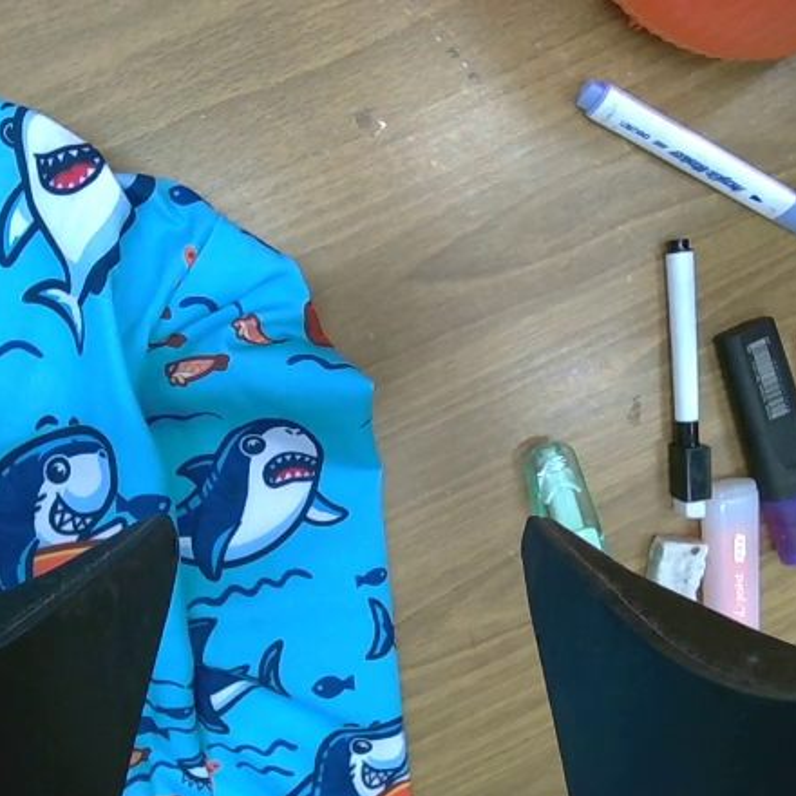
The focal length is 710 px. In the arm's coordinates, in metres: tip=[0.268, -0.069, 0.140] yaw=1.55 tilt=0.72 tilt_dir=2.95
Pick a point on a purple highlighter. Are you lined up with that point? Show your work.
Purple highlighter: pixel (760, 384)
Where the gripper would land, going straight down: (316, 446)
Error right in the image ≈ 0.177 m
Error up in the image ≈ 0.019 m
Image right, in the arm's axes = (cos(yaw), sin(yaw)) = (cos(1.55), sin(1.55)) = (0.021, 1.000)
Image up, in the arm's axes = (-sin(yaw), cos(yaw)) = (-1.000, 0.021)
Move = error right * image right + error up * image up = 0.177 * (0.021, 1.000) + 0.019 * (-1.000, 0.021) = (-0.015, 0.177) m
Target = tip + move = (0.268, -0.069) + (-0.015, 0.177) = (0.253, 0.108) m
Distance to move = sqrt((-0.015)^2 + 0.177^2) = 0.178 m
Lined up (within 0.02 m)? 0.178 >= 0.02, so no
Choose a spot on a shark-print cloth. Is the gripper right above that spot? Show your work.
Shark-print cloth: pixel (49, 357)
Where the gripper would land, going straight down: (316, 446)
Error right in the image ≈ -0.083 m
Error up in the image ≈ 0.033 m
Image right, in the arm's axes = (cos(yaw), sin(yaw)) = (cos(1.55), sin(1.55)) = (0.021, 1.000)
Image up, in the arm's axes = (-sin(yaw), cos(yaw)) = (-1.000, 0.021)
Move = error right * image right + error up * image up = -0.083 * (0.021, 1.000) + 0.033 * (-1.000, 0.021) = (-0.035, -0.082) m
Target = tip + move = (0.268, -0.069) + (-0.035, -0.082) = (0.233, -0.151) m
Distance to move = sqrt((-0.035)^2 + (-0.082)^2) = 0.089 m
Lined up (within 0.02 m)? 0.089 >= 0.02, so no
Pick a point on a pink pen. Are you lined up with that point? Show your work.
Pink pen: pixel (731, 592)
Where the gripper would land, going straight down: (316, 446)
Error right in the image ≈ 0.173 m
Error up in the image ≈ -0.069 m
Image right, in the arm's axes = (cos(yaw), sin(yaw)) = (cos(1.55), sin(1.55)) = (0.021, 1.000)
Image up, in the arm's axes = (-sin(yaw), cos(yaw)) = (-1.000, 0.021)
Move = error right * image right + error up * image up = 0.173 * (0.021, 1.000) + (-0.069) * (-1.000, 0.021) = (0.073, 0.172) m
Target = tip + move = (0.268, -0.069) + (0.073, 0.172) = (0.341, 0.103) m
Distance to move = sqrt(0.073^2 + 0.172^2) = 0.187 m
Lined up (within 0.02 m)? 0.187 >= 0.02, so no
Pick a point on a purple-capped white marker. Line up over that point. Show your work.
Purple-capped white marker: pixel (608, 107)
Where the gripper would land, going straight down: (316, 446)
Error right in the image ≈ 0.107 m
Error up in the image ≈ 0.119 m
Image right, in the arm's axes = (cos(yaw), sin(yaw)) = (cos(1.55), sin(1.55)) = (0.021, 1.000)
Image up, in the arm's axes = (-sin(yaw), cos(yaw)) = (-1.000, 0.021)
Move = error right * image right + error up * image up = 0.107 * (0.021, 1.000) + 0.119 * (-1.000, 0.021) = (-0.117, 0.109) m
Target = tip + move = (0.268, -0.069) + (-0.117, 0.109) = (0.151, 0.040) m
Distance to move = sqrt((-0.117)^2 + 0.109^2) = 0.160 m
Lined up before moving (within 0.02 m)? 0.160 >= 0.02, so no
